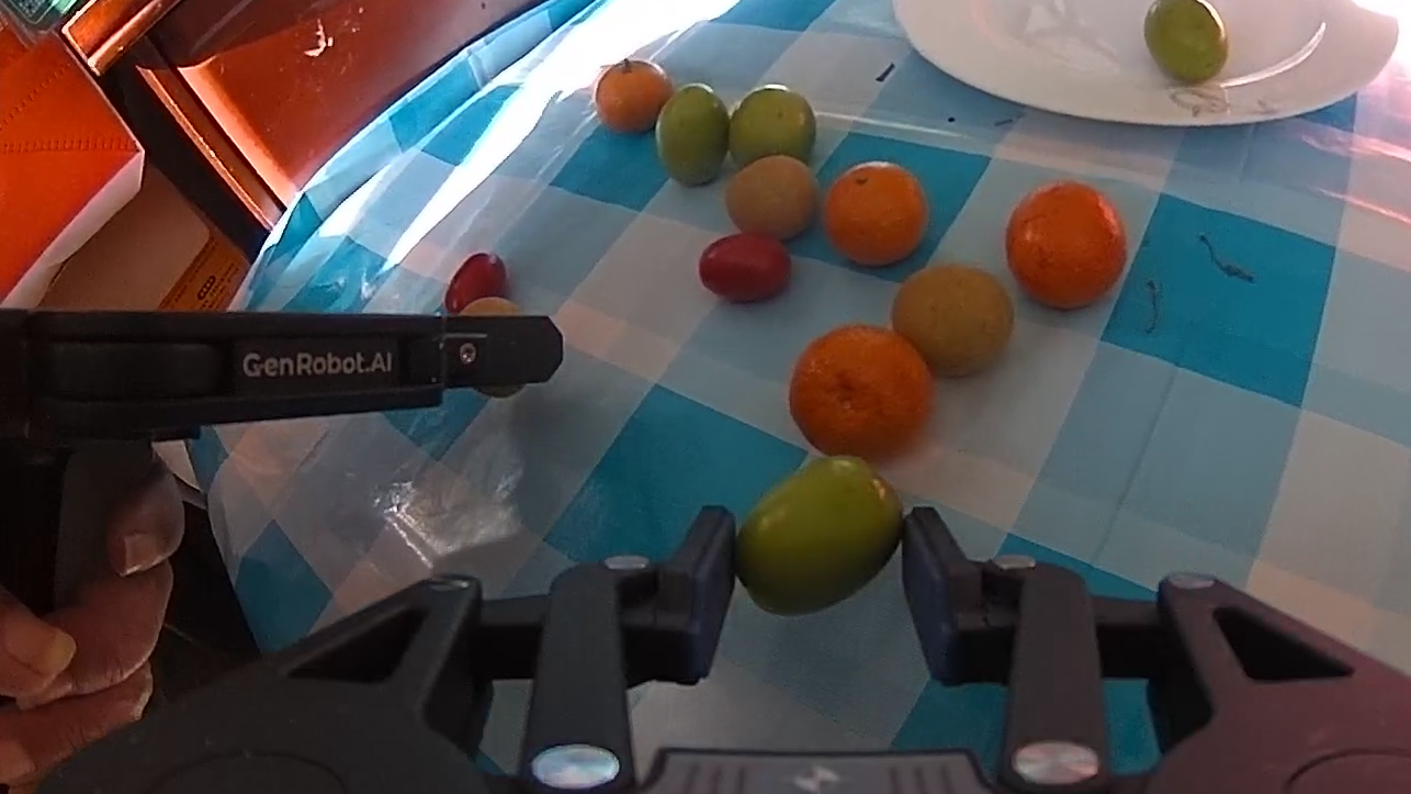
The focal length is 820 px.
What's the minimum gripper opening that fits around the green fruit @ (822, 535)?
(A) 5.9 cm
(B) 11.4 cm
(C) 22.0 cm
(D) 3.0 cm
(D)
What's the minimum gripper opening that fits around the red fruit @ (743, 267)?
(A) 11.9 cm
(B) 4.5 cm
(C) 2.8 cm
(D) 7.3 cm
(C)
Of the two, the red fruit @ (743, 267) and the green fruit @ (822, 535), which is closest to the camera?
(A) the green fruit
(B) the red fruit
(A)
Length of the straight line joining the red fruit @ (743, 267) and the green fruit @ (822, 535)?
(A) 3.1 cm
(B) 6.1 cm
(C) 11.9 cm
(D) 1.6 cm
(C)
